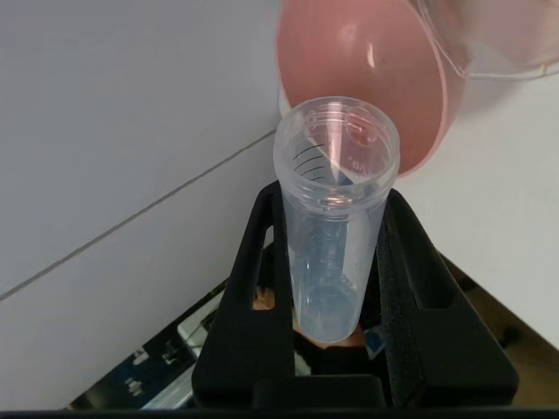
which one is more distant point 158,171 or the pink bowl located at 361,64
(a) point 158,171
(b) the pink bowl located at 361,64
a
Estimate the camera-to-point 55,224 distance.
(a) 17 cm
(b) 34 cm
b
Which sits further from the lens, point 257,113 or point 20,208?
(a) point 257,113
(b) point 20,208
a
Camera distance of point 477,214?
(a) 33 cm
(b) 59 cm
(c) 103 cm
a
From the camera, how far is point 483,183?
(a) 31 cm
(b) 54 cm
a
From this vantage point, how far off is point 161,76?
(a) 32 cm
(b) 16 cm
a
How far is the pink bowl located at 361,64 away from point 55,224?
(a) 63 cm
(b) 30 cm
b
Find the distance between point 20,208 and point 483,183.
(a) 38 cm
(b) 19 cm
a
